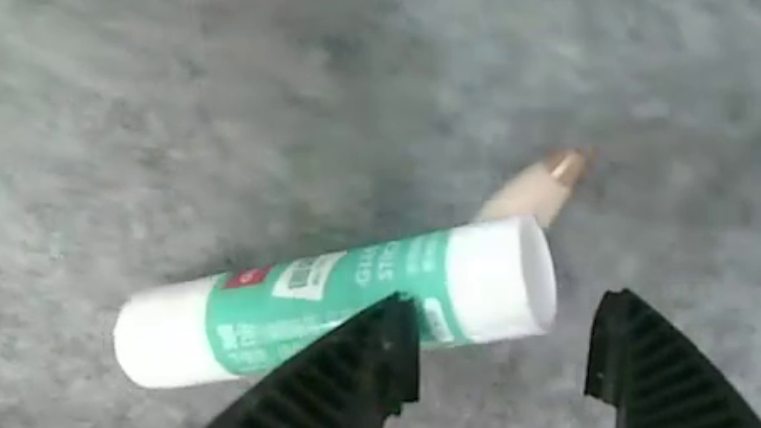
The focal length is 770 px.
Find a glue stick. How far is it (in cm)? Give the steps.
Pixel: (332, 295)
Edge pixels: (115, 344), (553, 270)
Size in pixels = sqrt((553 - 115)^2 + (344 - 270)^2) = 444 px
Actual size ≈ 8.3 cm
Depth = focal length * actual size / size in pixels = 770 * 8.3 / 444 = 14.4 cm
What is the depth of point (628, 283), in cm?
14.6
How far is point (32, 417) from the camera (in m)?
0.173
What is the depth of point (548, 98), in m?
0.125
